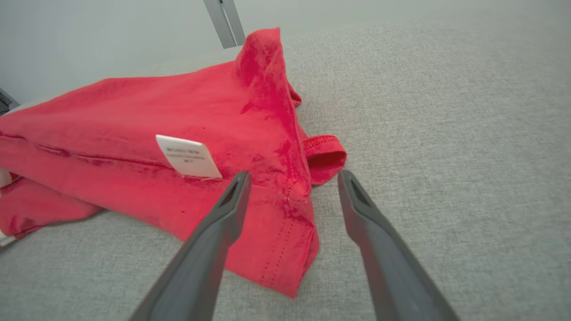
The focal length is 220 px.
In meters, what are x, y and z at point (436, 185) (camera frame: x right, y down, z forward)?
(0.090, 0.014, 0.130)

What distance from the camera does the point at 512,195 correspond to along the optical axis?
118 mm

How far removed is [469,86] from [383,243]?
7.27 inches

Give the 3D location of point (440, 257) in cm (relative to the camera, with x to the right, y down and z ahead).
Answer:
(7.8, 4.8, 10.9)

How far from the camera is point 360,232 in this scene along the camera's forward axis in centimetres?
8.0

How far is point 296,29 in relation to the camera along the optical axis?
23.87 inches

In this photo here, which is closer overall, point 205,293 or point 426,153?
point 205,293

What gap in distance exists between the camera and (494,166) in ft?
0.427

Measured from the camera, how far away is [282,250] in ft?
0.399

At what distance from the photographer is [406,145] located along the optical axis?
0.152m

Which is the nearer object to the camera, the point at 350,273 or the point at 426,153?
the point at 350,273

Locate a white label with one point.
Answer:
(188, 156)

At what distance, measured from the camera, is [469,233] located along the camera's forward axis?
4.41 inches

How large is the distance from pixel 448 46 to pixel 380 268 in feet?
0.872

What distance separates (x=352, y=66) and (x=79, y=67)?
0.949 m

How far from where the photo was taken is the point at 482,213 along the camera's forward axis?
11.6 cm

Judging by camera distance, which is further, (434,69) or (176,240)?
(434,69)

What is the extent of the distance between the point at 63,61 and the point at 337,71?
977 millimetres
